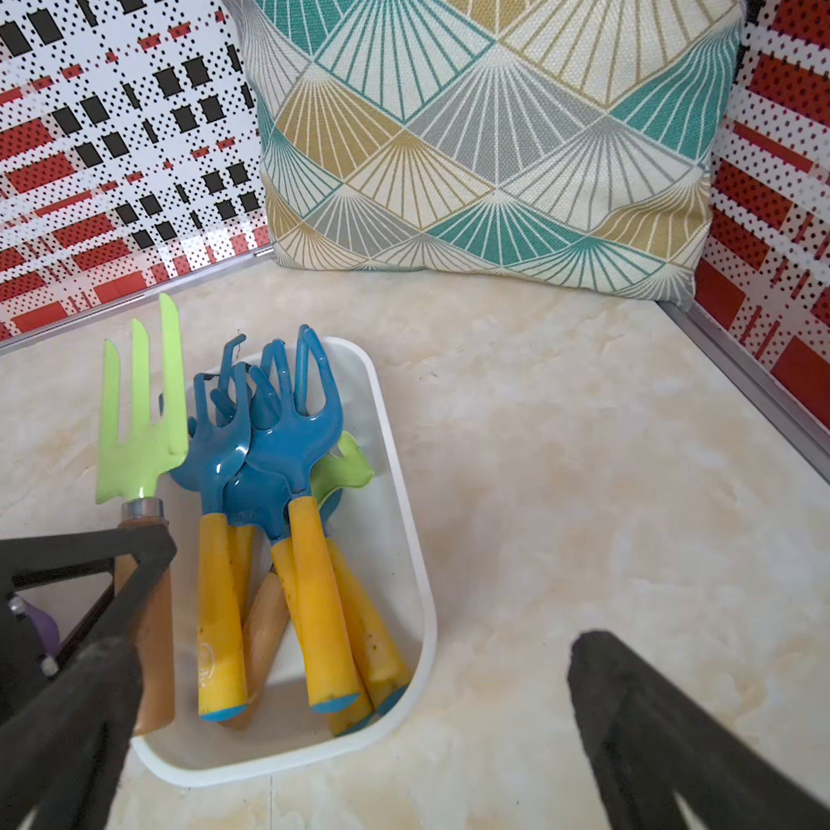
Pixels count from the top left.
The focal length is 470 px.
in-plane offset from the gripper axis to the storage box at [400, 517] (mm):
right by 28, down by 78
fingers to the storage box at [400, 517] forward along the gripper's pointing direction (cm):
14.5
